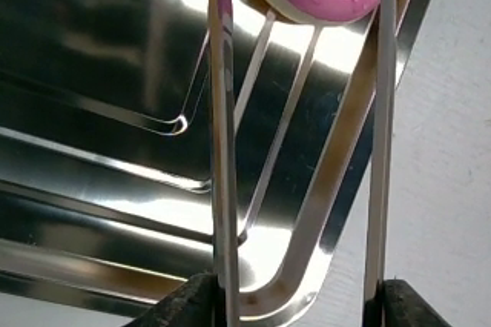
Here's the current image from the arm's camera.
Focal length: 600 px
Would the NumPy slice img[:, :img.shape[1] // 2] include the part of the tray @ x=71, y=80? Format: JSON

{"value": "yes"}

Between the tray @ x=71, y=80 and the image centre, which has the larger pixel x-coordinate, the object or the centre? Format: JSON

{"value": "the centre"}

